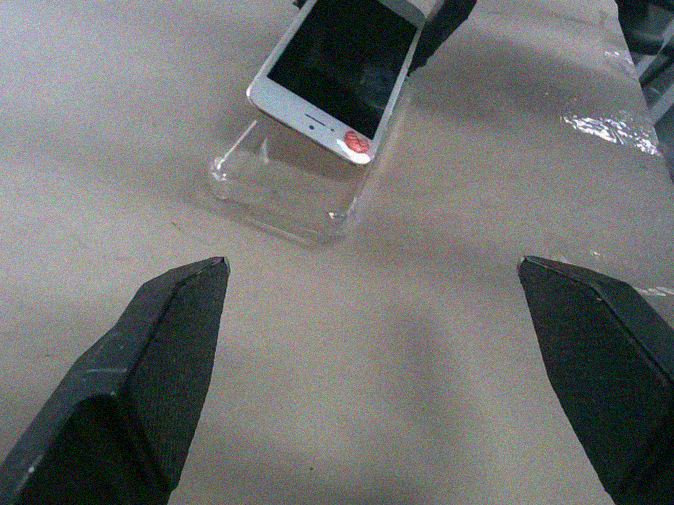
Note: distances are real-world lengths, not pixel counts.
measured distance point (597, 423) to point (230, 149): 15.0 cm
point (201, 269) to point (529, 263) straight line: 7.4 cm
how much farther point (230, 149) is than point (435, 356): 4.2 cm
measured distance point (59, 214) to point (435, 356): 12.9 cm
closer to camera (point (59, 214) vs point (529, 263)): Point (529, 263)
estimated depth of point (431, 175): 18.1 cm
